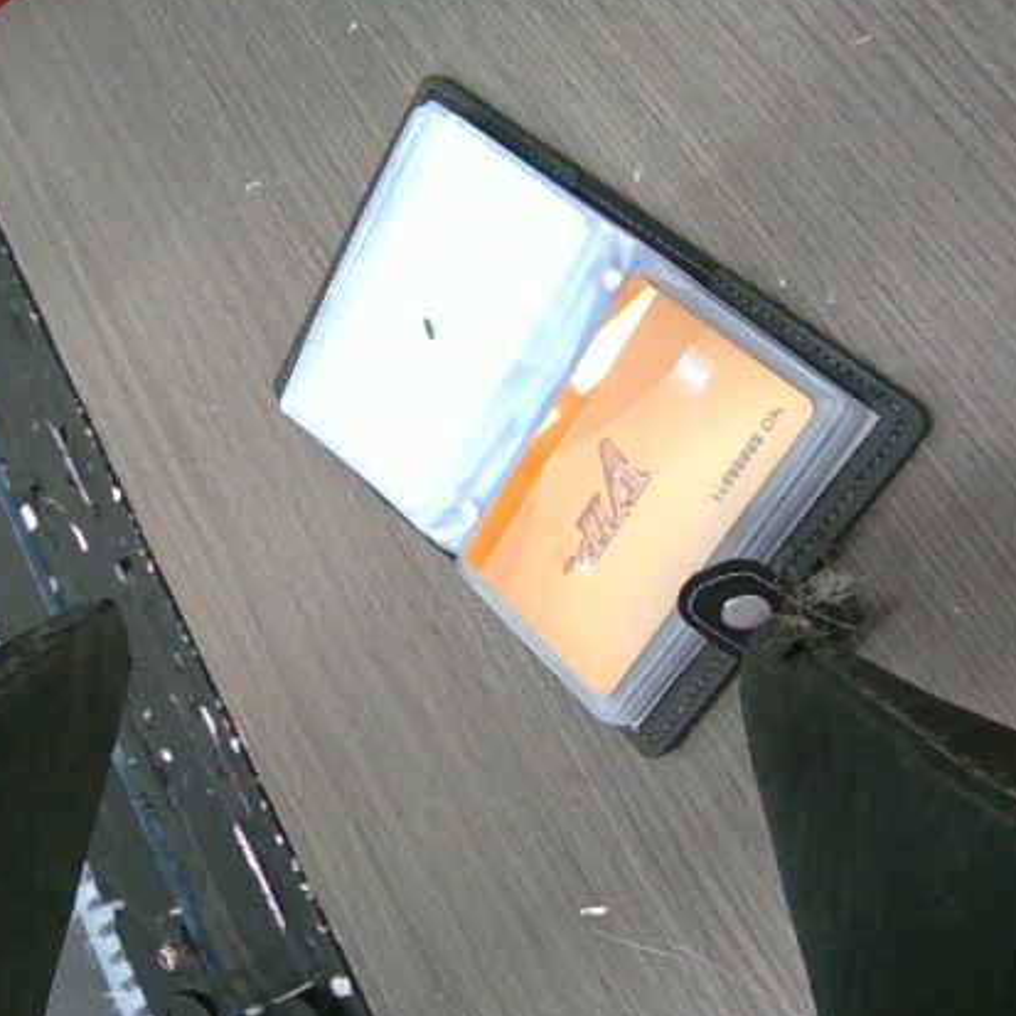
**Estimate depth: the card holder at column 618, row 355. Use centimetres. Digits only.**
24.6

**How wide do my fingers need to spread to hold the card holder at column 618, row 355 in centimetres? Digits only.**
10.0

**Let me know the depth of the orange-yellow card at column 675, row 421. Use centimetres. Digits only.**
23.7

